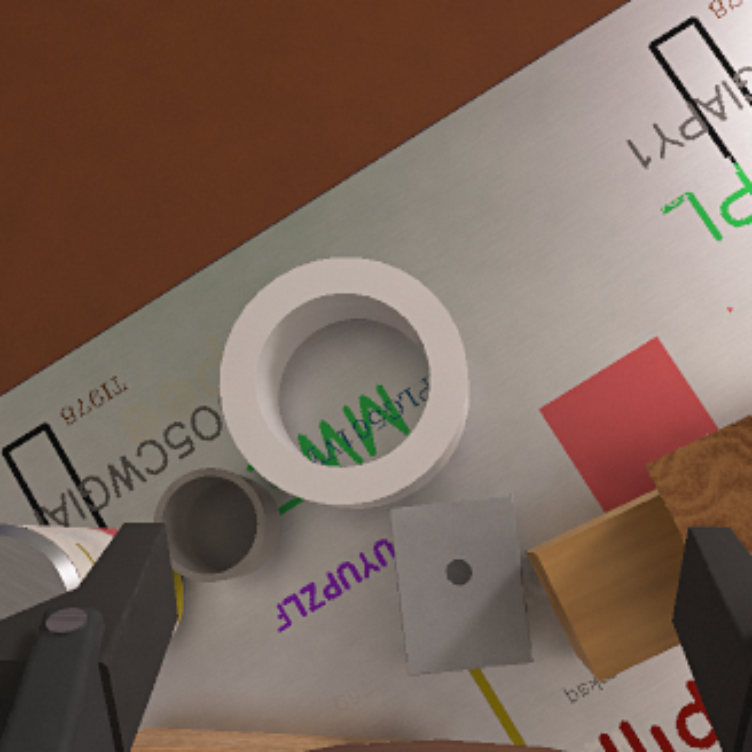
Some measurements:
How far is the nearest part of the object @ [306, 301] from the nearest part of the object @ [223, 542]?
around 0.8 cm

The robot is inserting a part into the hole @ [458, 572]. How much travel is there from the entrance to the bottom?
around 0.8 cm

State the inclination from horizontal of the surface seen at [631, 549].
around 0 degrees

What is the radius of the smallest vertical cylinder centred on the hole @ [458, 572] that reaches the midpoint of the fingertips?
around 0.8 cm

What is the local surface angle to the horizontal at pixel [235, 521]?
around 0 degrees

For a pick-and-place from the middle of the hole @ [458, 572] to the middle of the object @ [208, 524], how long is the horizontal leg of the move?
around 11.1 cm

